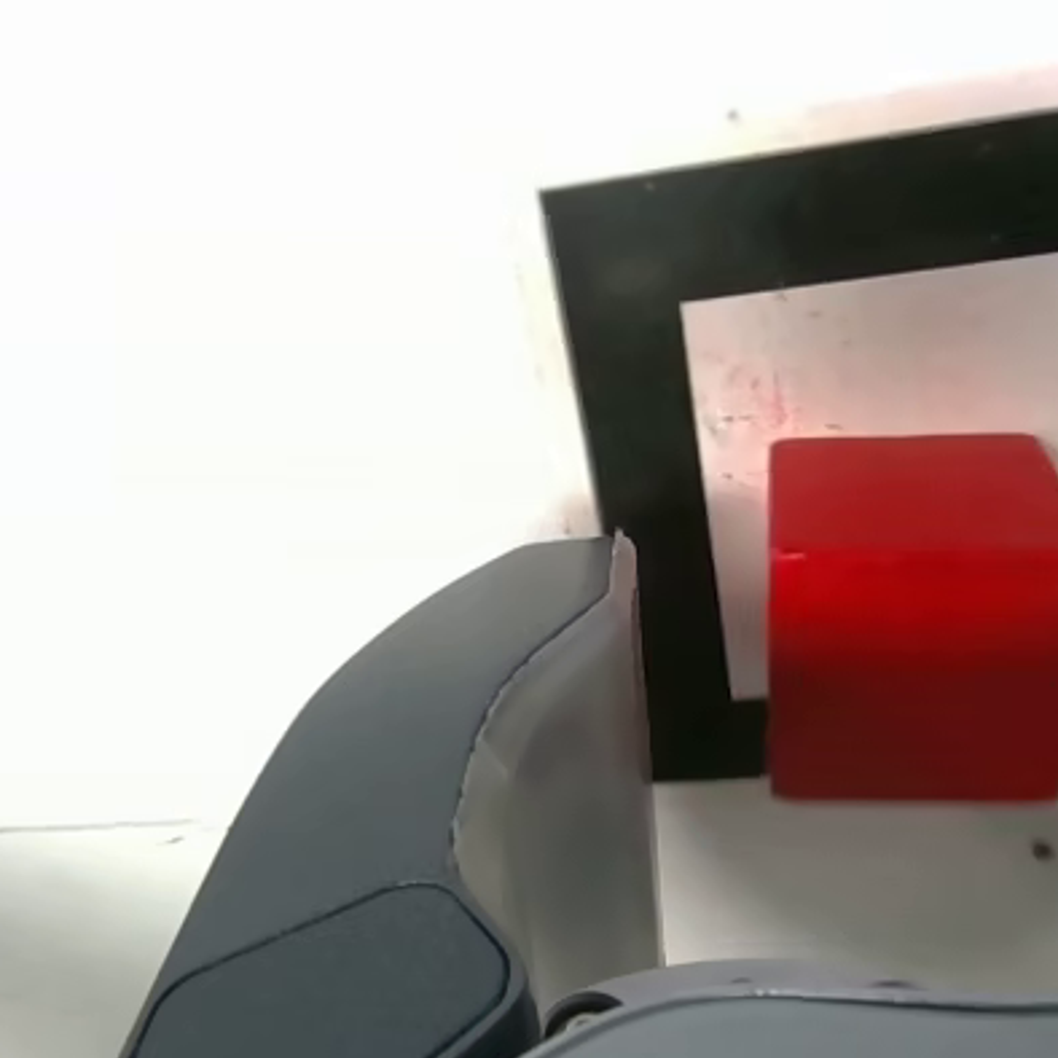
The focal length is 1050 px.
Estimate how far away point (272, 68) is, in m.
0.145
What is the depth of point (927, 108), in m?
0.138
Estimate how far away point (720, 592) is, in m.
0.178
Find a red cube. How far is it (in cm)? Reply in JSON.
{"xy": [938, 562], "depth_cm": 12.8}
